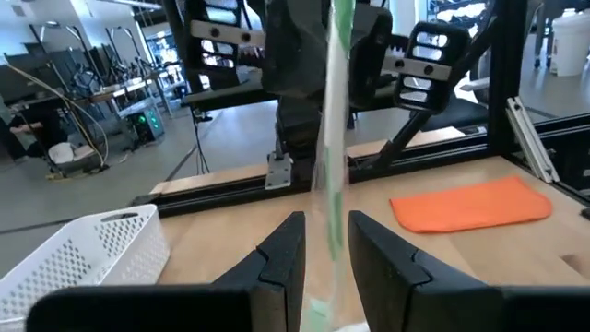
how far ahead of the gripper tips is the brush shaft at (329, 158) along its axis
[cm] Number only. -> 2.5
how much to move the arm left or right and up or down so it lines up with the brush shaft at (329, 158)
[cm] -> right 0.4, up 1.6
